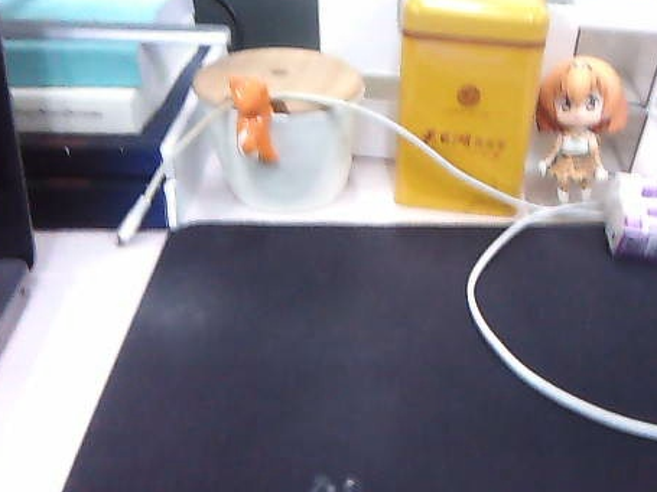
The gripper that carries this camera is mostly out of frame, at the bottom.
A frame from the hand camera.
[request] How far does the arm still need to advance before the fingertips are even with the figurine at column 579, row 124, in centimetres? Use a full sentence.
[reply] Looking down the gripper's axis, the fingertips are behind the figurine at column 579, row 124 by 33.5 cm.
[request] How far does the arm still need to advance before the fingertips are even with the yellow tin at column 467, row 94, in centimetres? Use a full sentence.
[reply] Looking down the gripper's axis, the fingertips are behind the yellow tin at column 467, row 94 by 32.1 cm.
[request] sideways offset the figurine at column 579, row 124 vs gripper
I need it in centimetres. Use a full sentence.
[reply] Taken left-right from the claw, the figurine at column 579, row 124 is located 11.4 cm right.
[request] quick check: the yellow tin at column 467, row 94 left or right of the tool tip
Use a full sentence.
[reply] In this image, the yellow tin at column 467, row 94 sits on the gripper's right.
